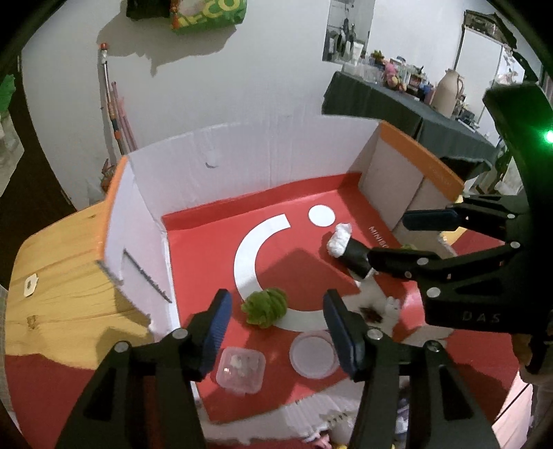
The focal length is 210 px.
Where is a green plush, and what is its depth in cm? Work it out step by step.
Pixel: (264, 307)
Edge pixels: (245, 313), (287, 303)
Size in the image = sqrt((287 - 245)^2 + (313 - 303)^2) = 43 px
Real size ≈ 3.4 cm
Distance from the camera = focal length * real size / size in the image = 210 * 3.4 / 43 = 16.6 cm
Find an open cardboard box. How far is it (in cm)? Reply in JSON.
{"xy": [242, 166], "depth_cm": 19.8}
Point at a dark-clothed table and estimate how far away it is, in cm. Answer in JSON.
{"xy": [397, 107], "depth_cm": 62.9}
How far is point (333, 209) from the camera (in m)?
0.252
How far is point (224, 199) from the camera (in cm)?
21.7
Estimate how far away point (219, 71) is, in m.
0.770
